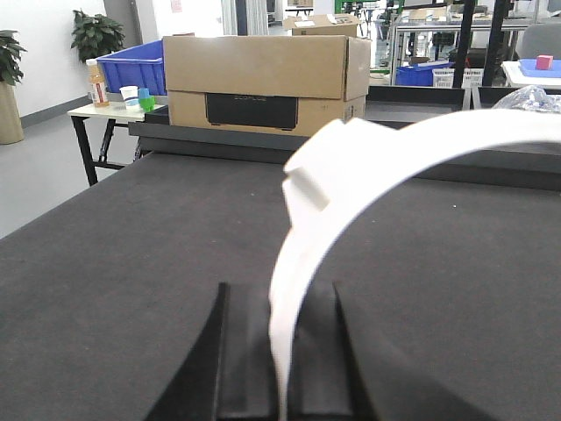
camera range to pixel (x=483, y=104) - 168.2 centimetres.
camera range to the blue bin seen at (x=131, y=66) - 181.8 centimetres.
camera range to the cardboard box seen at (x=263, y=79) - 103.3 centimetres.
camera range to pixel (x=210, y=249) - 75.0 centimetres.
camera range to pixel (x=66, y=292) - 66.3 centimetres.
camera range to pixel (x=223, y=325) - 9.2 centimetres.
